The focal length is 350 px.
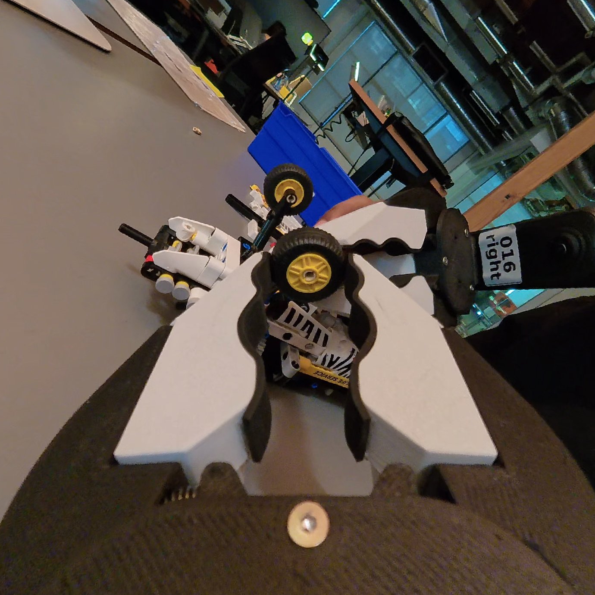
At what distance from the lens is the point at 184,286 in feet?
0.557

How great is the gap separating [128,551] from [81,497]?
0.016 meters

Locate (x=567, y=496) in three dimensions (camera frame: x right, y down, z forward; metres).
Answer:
(0.045, 0.033, 0.056)

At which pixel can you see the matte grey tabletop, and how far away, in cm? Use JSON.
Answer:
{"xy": [12, 187], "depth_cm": 17.5}

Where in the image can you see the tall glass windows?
(383,84)

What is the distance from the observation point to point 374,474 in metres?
0.254

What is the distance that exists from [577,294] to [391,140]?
2882mm

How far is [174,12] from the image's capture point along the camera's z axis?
223.7 centimetres

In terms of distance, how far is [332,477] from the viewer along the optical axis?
0.218 meters

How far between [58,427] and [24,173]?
0.458 feet

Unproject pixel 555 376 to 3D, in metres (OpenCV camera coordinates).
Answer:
(0.240, 0.073, 0.312)

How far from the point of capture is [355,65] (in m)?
4.539

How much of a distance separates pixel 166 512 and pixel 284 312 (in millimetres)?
132

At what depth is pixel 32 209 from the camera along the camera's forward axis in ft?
0.576

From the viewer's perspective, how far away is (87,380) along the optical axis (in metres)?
0.143

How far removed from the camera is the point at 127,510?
5.8 centimetres
